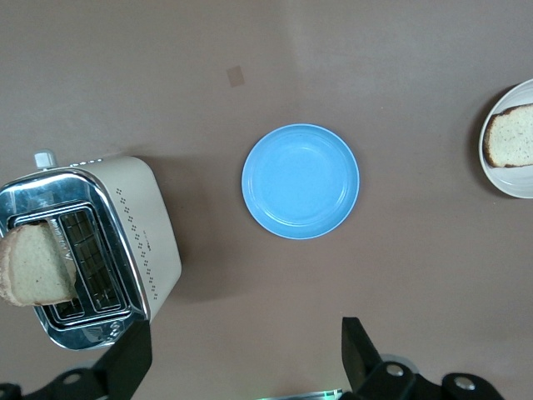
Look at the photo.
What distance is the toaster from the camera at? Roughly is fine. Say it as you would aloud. forty centimetres
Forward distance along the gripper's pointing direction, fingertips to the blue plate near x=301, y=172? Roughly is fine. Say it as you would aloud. forty centimetres
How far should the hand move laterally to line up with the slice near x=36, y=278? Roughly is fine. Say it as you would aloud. left by twenty-seven centimetres
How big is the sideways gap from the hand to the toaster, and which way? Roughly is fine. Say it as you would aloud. left by twenty centimetres
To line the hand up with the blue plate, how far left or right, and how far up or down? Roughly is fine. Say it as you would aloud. right by six centimetres; up by eight centimetres
